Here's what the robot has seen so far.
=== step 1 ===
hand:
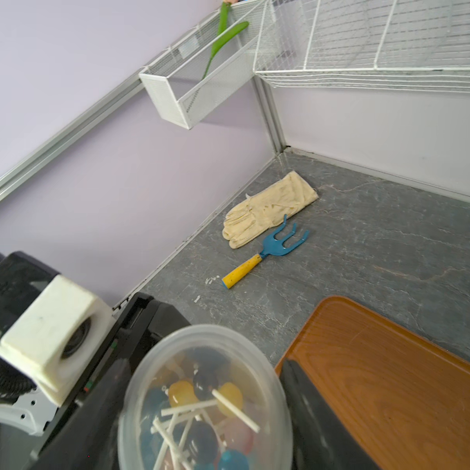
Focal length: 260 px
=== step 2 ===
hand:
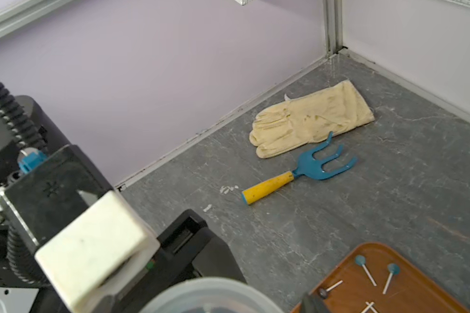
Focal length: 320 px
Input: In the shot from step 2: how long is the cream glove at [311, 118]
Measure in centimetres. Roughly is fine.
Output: Around 25 centimeters long.
